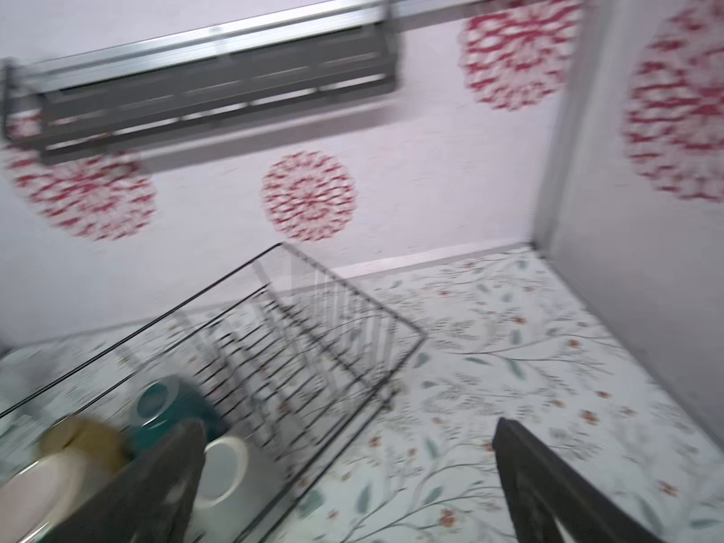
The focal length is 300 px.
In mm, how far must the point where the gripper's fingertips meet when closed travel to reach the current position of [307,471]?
344

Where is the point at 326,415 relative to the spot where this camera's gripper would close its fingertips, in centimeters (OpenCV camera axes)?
(-4.7, 14.0, 33.4)

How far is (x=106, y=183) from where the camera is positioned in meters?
0.495

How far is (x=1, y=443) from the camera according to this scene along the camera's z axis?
18.31 inches

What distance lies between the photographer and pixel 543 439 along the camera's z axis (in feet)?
1.233

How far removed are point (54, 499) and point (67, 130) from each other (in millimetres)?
382

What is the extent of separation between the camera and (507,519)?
1.067 ft

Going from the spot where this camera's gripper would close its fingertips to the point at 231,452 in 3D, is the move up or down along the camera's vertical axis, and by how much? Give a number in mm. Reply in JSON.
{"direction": "down", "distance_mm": 113}

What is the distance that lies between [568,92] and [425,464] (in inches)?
22.50

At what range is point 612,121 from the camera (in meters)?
0.469

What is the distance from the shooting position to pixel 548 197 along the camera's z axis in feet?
1.997

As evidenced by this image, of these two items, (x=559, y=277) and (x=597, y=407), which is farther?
(x=559, y=277)

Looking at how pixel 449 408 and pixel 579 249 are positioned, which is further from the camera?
pixel 579 249

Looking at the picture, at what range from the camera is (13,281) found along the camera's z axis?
1.856 ft

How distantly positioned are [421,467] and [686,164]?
472 millimetres

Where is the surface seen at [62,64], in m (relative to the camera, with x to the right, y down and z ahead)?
(-0.395, -0.254, 0.378)

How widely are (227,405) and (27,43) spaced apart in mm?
536

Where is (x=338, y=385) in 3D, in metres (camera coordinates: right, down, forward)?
(-0.037, 0.160, 0.460)

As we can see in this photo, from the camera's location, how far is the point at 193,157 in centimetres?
49.4

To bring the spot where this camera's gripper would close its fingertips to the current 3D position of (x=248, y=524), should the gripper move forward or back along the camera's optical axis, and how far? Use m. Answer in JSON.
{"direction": "forward", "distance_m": 0.195}

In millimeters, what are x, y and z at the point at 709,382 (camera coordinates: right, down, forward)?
(445, 133, 411)

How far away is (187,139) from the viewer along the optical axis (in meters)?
0.477

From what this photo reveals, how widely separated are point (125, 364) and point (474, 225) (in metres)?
0.731

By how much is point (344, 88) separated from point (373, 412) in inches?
15.85

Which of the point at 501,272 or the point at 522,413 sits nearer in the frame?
the point at 522,413
